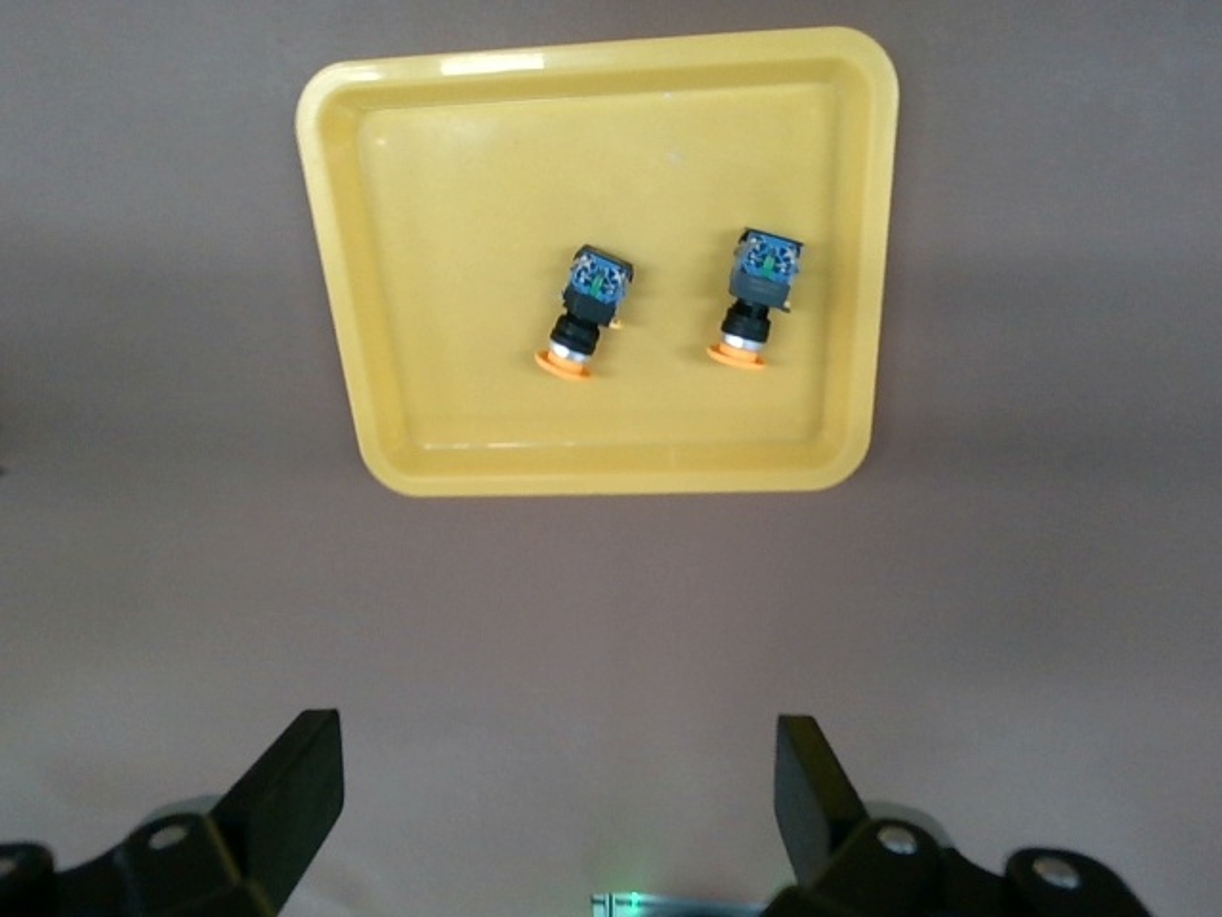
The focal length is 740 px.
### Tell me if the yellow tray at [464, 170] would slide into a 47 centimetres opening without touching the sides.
Yes.

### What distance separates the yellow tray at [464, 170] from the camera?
About 45.0 centimetres.

